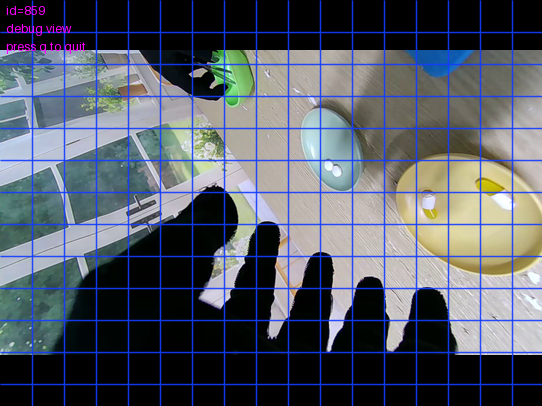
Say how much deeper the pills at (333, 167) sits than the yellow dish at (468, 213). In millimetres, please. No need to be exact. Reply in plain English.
It's 92 millimeters deeper.
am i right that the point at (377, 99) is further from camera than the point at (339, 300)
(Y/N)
N
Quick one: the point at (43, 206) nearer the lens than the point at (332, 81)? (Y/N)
N
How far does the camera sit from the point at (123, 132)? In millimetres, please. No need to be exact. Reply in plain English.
It's 719 millimeters away.
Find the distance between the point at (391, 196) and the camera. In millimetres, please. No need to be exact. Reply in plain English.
Maybe 216 millimeters.
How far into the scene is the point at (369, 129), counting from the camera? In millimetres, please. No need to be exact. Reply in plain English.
It's roughly 204 millimeters from the lens.
